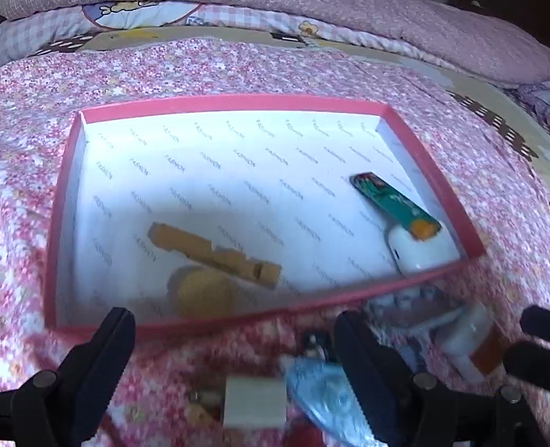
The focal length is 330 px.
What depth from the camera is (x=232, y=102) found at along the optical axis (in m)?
0.255

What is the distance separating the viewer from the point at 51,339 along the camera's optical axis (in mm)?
136

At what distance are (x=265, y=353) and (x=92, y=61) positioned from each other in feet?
1.430

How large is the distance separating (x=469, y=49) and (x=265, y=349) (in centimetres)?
111.1

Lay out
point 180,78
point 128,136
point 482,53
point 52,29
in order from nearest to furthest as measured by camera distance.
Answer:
point 128,136, point 180,78, point 52,29, point 482,53

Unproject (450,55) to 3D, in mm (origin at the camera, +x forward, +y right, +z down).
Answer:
(808, 561, -512)

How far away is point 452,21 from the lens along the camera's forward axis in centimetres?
81.6

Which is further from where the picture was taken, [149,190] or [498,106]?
[498,106]

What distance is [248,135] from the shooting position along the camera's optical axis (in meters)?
0.270

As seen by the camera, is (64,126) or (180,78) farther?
(180,78)

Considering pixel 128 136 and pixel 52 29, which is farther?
pixel 52 29

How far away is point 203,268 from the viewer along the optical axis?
0.188 m

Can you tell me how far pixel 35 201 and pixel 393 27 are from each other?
89.6 centimetres

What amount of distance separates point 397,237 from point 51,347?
22.8 cm

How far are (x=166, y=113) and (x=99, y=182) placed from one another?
78mm

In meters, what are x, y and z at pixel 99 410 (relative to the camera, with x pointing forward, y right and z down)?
(0.070, -0.047, 0.053)

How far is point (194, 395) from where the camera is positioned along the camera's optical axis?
5.76 inches

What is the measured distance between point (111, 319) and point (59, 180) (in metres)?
0.119

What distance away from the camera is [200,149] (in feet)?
0.814

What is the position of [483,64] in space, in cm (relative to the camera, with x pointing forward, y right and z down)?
(84.7, 72.7, -52.9)

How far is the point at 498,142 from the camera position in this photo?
447 mm

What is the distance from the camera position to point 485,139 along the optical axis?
445mm

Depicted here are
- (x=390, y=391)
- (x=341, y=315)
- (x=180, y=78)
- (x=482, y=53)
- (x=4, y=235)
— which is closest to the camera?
(x=390, y=391)
